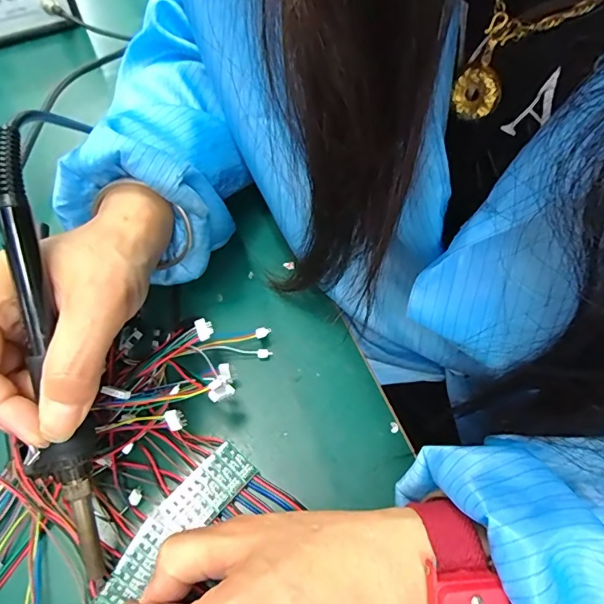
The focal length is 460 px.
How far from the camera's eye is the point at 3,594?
0.219 meters

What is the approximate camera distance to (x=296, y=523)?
19.2 centimetres

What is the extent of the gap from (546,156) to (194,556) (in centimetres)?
20.2

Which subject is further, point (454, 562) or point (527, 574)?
point (454, 562)

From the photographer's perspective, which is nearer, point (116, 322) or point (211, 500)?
point (116, 322)

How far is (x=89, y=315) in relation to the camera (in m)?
0.186

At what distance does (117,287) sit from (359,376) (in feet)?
0.507

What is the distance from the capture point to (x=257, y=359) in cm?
29.0

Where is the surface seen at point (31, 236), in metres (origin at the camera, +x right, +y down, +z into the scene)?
(-0.113, -0.027, 0.189)

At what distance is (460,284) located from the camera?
199 millimetres

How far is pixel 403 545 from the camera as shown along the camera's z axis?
0.607ft

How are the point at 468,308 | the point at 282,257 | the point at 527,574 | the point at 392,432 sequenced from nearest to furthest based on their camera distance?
the point at 527,574, the point at 468,308, the point at 392,432, the point at 282,257

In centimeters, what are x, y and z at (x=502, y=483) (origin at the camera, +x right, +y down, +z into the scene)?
(7.6, 6.9, 17.6)

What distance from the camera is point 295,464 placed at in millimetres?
257

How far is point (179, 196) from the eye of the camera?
0.247 meters

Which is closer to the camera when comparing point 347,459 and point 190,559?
point 190,559

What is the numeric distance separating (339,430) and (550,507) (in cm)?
12.1

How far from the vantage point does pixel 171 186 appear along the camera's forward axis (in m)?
0.242

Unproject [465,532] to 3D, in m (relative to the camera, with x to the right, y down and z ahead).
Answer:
(0.065, 0.093, 0.186)

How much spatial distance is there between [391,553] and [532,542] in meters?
0.053

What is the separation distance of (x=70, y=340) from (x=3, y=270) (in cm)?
4.3

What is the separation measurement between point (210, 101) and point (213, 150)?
4.5 cm

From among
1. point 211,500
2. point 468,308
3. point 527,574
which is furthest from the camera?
point 211,500
